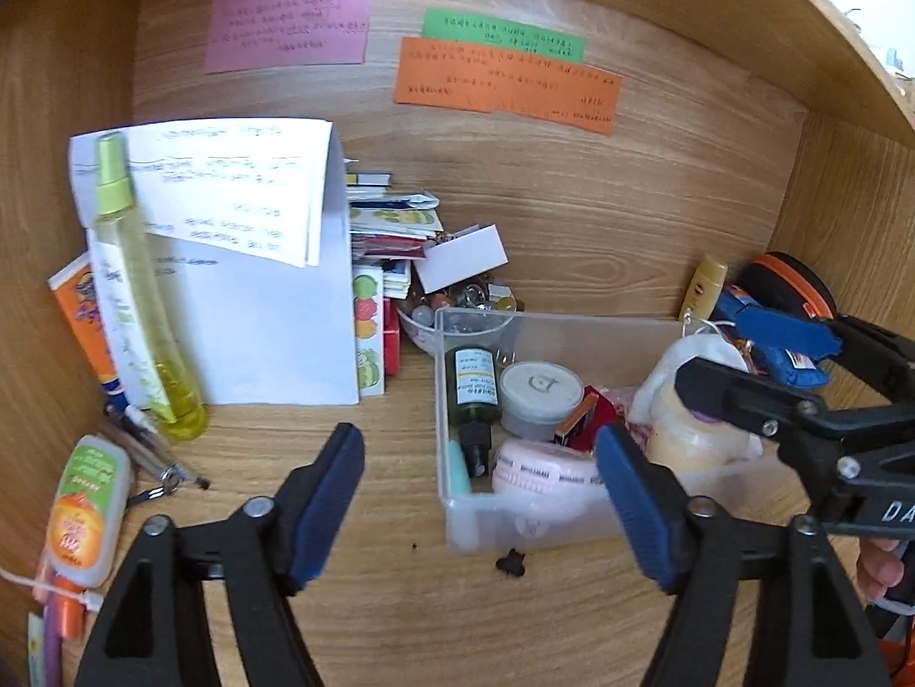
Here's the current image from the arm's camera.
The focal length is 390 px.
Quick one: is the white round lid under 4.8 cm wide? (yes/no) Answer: no
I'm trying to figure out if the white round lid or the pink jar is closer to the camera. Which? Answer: the pink jar
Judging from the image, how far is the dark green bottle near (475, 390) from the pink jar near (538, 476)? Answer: 8.5 cm
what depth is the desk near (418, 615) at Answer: 16.7 cm
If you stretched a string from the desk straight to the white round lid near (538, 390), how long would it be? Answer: 17.7 cm
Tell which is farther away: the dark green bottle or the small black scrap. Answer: the dark green bottle
